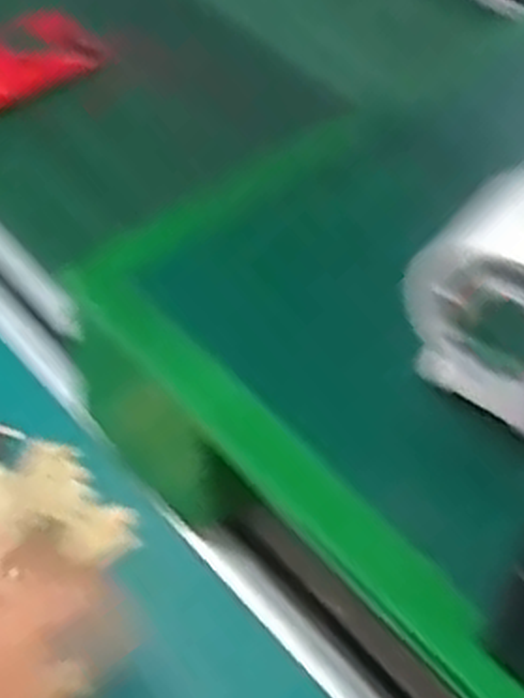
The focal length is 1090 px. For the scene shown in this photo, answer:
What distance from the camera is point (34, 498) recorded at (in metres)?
0.507

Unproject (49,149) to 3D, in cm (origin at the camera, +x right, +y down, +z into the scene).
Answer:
(-14.8, -14.0, 74.3)

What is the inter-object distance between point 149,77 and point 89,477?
33.2 cm

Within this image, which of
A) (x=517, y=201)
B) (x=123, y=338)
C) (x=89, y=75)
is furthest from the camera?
(x=89, y=75)

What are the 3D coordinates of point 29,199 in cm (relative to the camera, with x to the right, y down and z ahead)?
(-16.8, -10.8, 77.0)

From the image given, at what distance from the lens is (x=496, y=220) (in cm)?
37.1

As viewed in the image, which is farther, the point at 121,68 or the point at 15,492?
the point at 121,68

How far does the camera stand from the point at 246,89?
2.592 ft

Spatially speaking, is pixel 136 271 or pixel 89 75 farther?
pixel 89 75

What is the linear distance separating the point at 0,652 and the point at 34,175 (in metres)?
0.384

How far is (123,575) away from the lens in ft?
1.610

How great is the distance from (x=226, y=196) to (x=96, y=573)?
17.9 centimetres

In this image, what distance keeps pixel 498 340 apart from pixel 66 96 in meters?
0.430

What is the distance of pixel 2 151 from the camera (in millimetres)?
714

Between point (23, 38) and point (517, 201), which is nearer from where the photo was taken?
point (517, 201)

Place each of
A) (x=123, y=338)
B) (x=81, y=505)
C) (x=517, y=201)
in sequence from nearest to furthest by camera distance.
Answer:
(x=517, y=201), (x=123, y=338), (x=81, y=505)

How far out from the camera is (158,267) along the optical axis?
1.519 feet

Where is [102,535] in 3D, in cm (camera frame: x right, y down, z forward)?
(-7.3, 8.5, 49.8)

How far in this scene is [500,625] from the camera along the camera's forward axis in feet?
1.182

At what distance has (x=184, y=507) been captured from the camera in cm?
50.9

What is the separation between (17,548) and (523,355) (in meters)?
0.250

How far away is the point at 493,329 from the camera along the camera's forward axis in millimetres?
373

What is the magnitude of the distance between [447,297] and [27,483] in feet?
0.770
